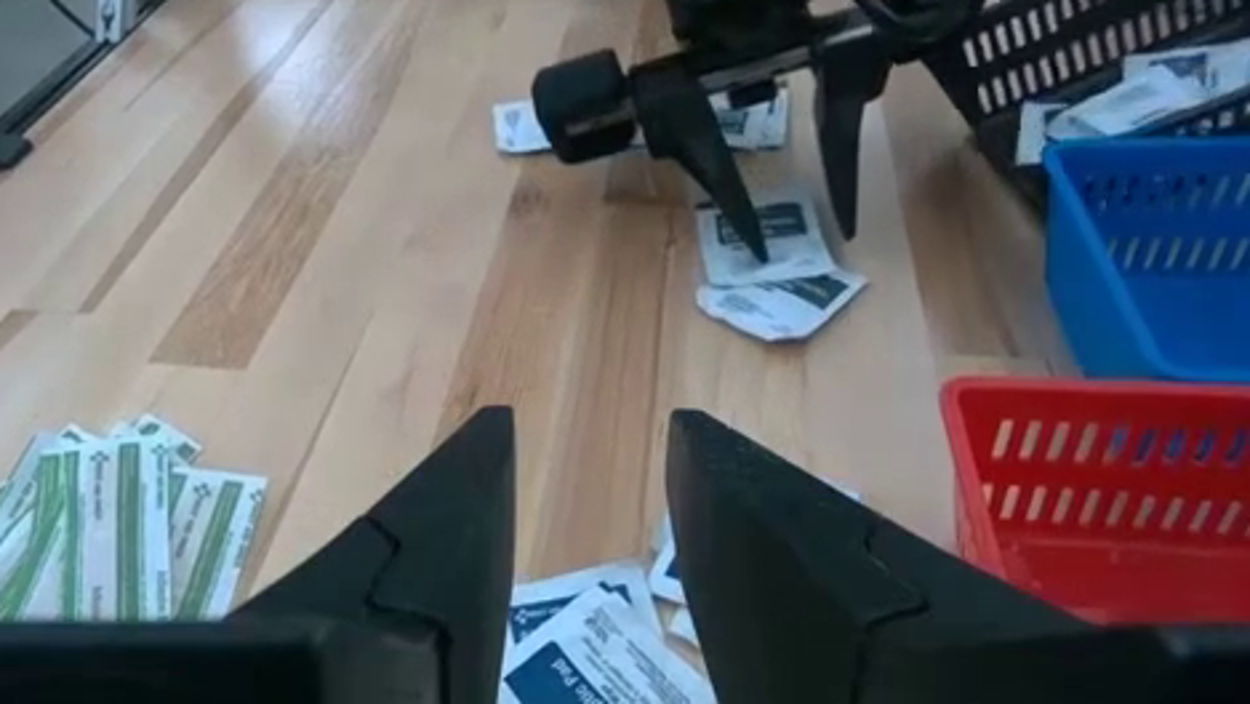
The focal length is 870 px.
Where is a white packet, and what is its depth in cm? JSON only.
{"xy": [779, 313], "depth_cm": 33.3}
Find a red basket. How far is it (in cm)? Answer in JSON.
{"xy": [1158, 494], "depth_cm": 23.4}
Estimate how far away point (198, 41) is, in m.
0.599
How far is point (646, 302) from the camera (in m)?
0.350
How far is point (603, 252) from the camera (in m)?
0.376
